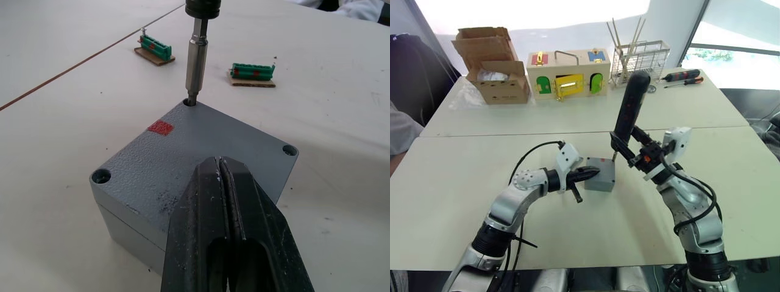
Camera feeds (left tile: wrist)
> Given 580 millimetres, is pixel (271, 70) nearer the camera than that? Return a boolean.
True
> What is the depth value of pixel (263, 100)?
Maybe 25.2 centimetres.
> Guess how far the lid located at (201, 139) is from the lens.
12.4 centimetres or so.
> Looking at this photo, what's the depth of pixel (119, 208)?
9.9 centimetres or so.
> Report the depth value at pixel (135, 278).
It's roughly 12.7 centimetres from the lens.
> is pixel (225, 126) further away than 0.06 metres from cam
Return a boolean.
True
